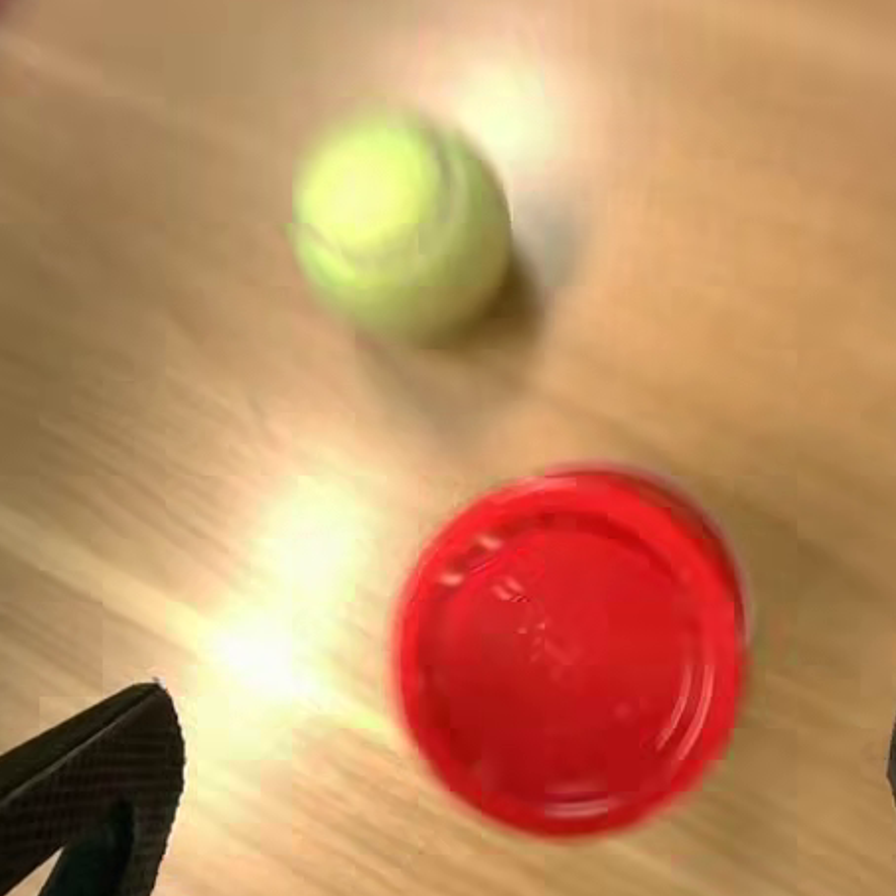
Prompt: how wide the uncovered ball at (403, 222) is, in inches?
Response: About 2.5 in

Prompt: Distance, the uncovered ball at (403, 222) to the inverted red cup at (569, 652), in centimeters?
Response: About 12.4 cm

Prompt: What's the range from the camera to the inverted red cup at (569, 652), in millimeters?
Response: About 129 mm

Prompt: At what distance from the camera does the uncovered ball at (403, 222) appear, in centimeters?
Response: About 20.0 cm

